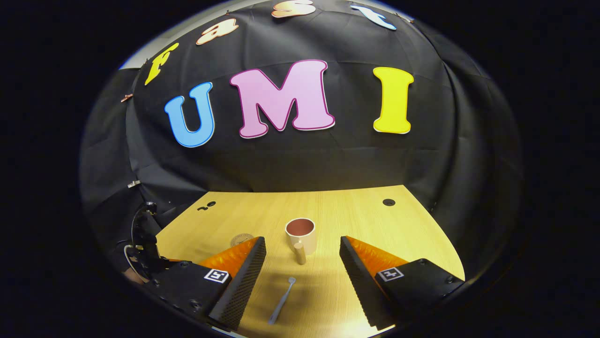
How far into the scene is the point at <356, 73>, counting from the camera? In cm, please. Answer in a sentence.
In this image, the depth of the point at <356, 73> is roughly 37.5 centimetres.
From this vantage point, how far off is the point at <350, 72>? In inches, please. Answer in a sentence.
The camera sees the point at <350, 72> at a depth of 14.8 inches.
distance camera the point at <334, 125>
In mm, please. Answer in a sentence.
From where the picture was taken, the point at <334, 125> is about 481 millimetres away.
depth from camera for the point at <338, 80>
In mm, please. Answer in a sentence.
The range from the camera to the point at <338, 80> is 398 millimetres.
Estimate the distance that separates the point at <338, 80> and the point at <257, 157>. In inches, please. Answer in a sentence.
The straight-line distance between the point at <338, 80> and the point at <257, 157> is 17.2 inches.
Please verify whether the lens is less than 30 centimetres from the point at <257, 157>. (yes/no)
No
